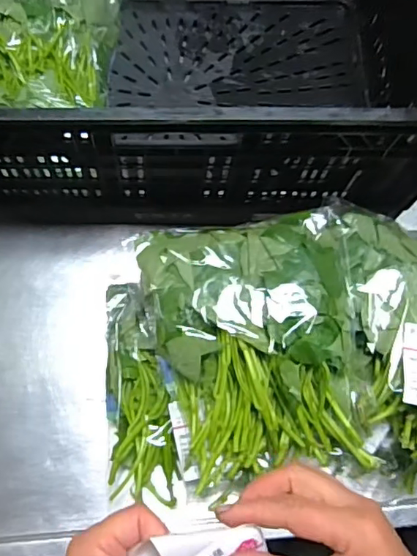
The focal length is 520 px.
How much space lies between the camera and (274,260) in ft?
1.792

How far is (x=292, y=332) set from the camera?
0.519 m

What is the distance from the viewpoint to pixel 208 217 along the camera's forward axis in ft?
2.242

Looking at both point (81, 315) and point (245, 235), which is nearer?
point (245, 235)

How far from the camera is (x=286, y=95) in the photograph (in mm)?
781

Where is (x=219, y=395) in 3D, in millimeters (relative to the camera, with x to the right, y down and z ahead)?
(8, 120, 538)

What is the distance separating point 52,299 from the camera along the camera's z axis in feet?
2.150

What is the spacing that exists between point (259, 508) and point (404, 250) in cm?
35.2

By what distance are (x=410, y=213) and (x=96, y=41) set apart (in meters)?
0.496

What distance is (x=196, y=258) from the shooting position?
55.8 cm

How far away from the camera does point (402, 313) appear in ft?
1.800

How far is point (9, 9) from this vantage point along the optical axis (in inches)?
27.32

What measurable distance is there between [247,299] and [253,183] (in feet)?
0.561

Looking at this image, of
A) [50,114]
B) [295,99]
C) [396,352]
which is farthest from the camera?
[295,99]

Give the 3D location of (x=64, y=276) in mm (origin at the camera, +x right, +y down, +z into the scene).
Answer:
(-192, -2, 668)

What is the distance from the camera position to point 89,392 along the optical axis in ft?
2.063

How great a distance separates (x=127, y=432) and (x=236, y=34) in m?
0.605

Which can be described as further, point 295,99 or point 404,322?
point 295,99

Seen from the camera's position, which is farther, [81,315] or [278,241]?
[81,315]

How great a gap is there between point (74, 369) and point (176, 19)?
1.817 feet

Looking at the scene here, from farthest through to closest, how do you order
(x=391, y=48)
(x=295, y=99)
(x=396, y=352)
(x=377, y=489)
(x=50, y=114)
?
(x=295, y=99), (x=391, y=48), (x=377, y=489), (x=396, y=352), (x=50, y=114)

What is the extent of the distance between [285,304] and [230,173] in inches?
6.93

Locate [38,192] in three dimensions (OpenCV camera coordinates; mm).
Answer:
(-217, -110, 635)
